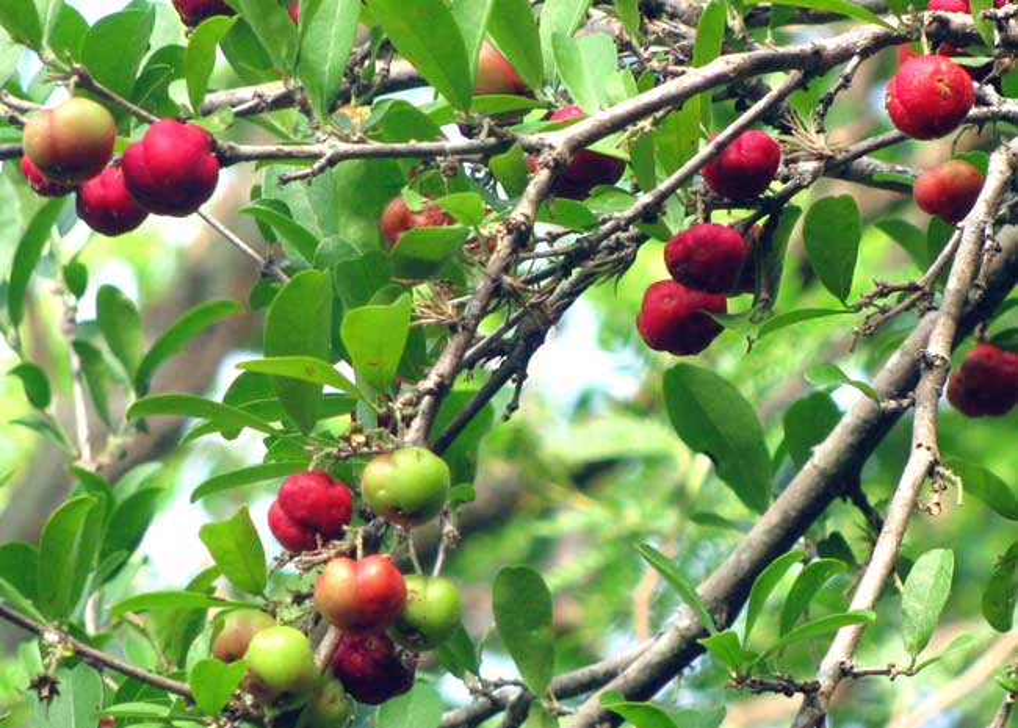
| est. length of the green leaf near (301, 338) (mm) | 37 |
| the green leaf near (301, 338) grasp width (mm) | 15 |
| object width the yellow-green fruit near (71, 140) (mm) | 21 |
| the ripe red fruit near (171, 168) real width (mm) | 22 |
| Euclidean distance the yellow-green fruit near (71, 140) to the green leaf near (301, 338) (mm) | 69 |
